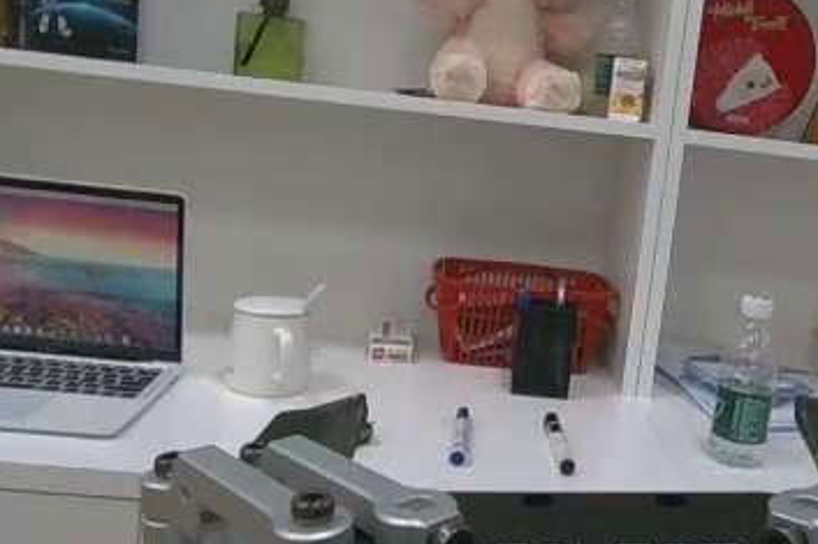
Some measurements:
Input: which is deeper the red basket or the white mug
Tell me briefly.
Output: The red basket, I'd say.
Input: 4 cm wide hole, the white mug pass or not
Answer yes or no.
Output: no
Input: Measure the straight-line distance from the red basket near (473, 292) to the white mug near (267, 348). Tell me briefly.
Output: Roughly 29.1 cm.
